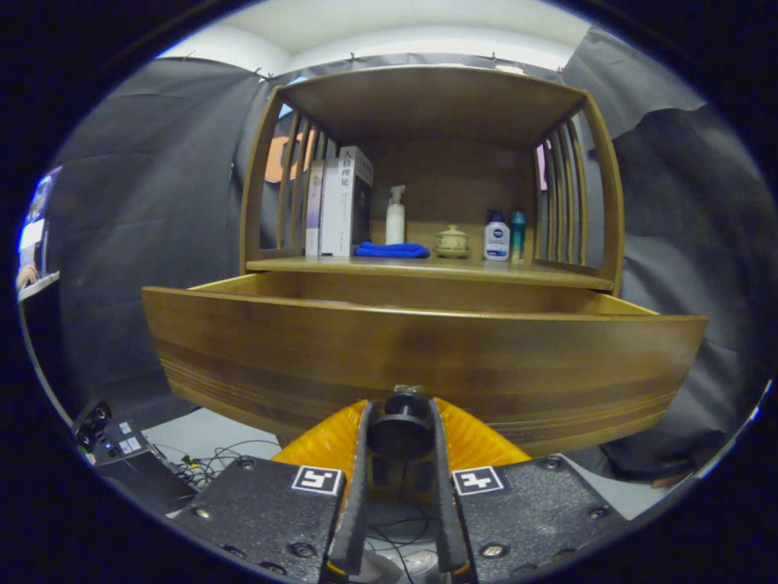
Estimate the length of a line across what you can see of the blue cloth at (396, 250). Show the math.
Real span ≈ 14.5 cm
Opposite edges: (357, 249), (429, 251)
Span in the image = sqrt((429 - 357)^2 + (251 - 249)^2) = 72 px
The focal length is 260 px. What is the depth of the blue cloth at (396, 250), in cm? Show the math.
Distance = focal length * real span / span in the image = 260 * 14.5 / 72 = 52.4 cm
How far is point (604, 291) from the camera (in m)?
0.29
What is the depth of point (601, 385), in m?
0.13
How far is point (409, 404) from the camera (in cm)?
12.1
